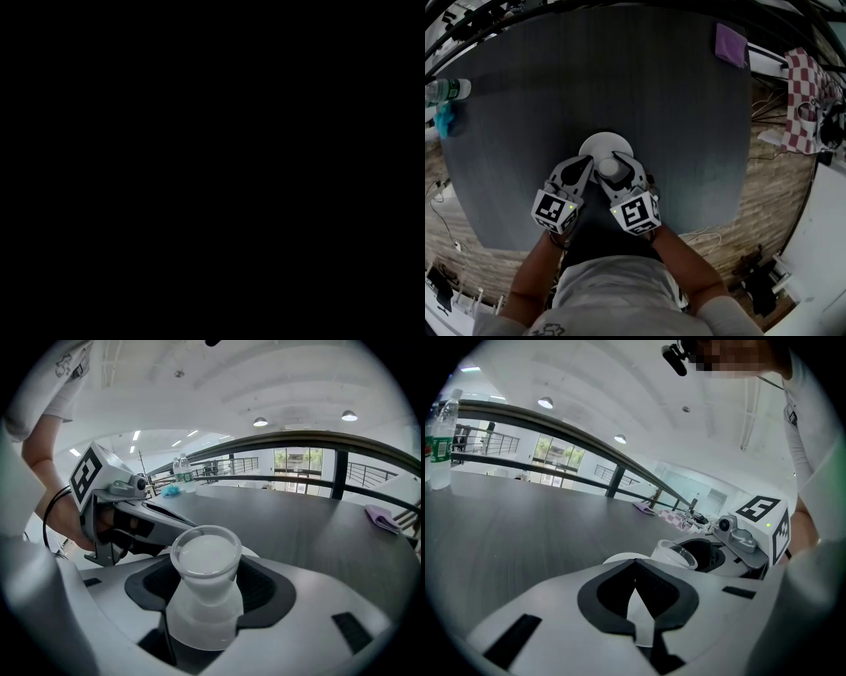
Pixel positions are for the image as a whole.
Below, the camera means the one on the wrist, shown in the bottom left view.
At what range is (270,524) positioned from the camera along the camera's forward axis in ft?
0.715

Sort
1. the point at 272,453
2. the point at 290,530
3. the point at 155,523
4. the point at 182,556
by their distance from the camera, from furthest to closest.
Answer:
the point at 272,453 → the point at 290,530 → the point at 155,523 → the point at 182,556

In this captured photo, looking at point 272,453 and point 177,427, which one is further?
point 272,453

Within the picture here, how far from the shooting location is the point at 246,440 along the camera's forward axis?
19.64 inches

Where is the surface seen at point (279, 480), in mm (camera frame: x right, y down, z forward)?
(390, -148, 477)

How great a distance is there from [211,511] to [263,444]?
46.6 cm

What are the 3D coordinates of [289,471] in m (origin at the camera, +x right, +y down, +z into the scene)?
(5.483, -2.338, 5.468)

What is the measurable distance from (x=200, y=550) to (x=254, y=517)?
0.749 ft

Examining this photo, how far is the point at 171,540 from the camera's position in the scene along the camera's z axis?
0.118 metres

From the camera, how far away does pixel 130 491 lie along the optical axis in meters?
0.126

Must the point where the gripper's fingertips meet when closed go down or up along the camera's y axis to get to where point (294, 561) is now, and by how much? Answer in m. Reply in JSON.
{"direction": "down", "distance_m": 0.037}

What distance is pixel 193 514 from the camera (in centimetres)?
34.6

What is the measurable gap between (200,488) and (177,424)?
3.345 m

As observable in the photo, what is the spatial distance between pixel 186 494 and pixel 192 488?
0.048 m

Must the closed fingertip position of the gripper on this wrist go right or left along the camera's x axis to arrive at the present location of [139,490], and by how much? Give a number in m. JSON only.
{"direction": "left", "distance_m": 0.110}

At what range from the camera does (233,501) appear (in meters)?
0.378

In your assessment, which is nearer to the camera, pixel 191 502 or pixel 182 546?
pixel 182 546

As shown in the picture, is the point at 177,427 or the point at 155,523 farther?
the point at 177,427

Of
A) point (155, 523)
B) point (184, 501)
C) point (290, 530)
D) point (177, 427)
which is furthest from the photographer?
point (177, 427)

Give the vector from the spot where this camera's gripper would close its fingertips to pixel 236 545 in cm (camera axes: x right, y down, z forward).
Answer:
(2.9, -2.2, -3.2)

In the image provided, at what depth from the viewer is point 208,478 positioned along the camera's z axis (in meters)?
0.882

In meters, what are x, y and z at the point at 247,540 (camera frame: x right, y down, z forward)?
(0.079, 0.070, 0.193)

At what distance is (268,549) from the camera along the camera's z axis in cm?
15.9

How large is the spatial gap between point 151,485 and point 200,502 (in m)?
1.902

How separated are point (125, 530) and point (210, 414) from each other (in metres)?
4.811

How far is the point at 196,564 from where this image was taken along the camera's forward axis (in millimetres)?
68

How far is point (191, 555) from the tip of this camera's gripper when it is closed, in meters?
0.036
